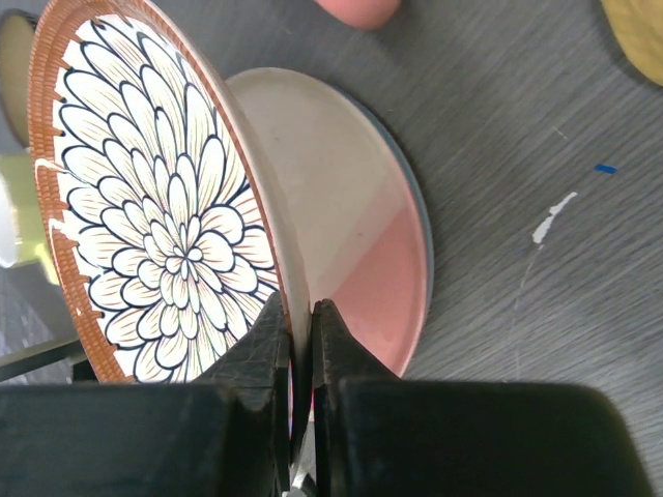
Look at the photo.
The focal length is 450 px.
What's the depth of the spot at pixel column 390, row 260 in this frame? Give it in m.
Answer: 0.217
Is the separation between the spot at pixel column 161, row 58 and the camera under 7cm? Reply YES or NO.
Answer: NO
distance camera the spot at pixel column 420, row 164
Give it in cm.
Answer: 23.0
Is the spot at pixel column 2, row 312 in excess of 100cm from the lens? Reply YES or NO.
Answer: NO
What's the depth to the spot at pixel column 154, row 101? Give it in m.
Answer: 0.169
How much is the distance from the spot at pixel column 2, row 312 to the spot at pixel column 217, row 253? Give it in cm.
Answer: 55.7
